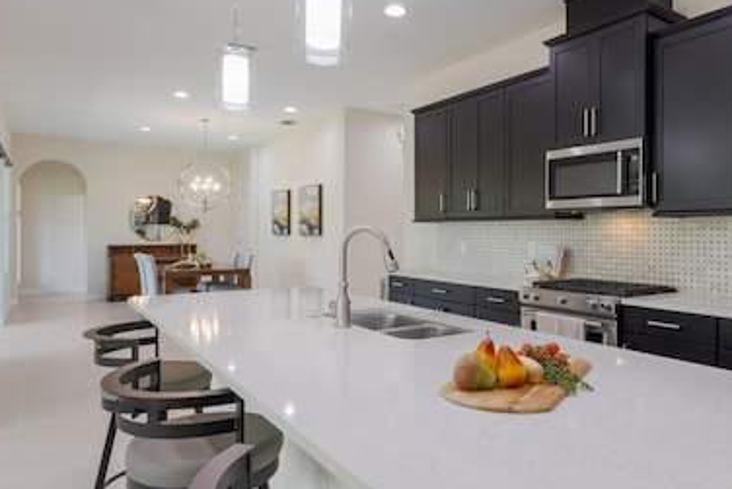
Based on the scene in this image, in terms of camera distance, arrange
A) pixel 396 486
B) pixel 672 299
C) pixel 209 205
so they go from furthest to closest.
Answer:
pixel 209 205 > pixel 672 299 > pixel 396 486

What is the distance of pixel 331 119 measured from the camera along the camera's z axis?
24.4 ft

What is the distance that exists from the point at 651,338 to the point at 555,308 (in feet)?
2.03

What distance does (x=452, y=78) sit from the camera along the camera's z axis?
5.33 meters

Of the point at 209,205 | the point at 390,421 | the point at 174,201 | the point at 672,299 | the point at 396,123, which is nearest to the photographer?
the point at 390,421

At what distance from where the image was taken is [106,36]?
4737 mm

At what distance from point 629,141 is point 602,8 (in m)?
0.86

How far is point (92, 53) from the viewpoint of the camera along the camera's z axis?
17.1ft

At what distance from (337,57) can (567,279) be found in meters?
2.59

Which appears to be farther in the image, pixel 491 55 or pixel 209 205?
pixel 209 205

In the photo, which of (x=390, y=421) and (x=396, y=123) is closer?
(x=390, y=421)

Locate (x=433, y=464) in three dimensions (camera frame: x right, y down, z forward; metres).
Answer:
(0.11, 0.37, 0.98)

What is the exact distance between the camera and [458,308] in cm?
441

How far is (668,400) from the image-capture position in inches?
50.6

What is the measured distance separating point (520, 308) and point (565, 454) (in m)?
2.77

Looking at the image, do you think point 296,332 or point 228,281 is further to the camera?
point 228,281

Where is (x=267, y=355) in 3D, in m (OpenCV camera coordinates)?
(-0.29, 0.34, 1.81)

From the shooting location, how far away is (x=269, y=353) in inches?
72.4

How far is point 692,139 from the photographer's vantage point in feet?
9.71

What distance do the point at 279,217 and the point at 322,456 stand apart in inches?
317

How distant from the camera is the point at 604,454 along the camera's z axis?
99 centimetres

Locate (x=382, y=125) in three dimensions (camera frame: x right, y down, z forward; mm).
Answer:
(230, -1518, 7460)

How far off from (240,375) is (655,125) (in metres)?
2.69
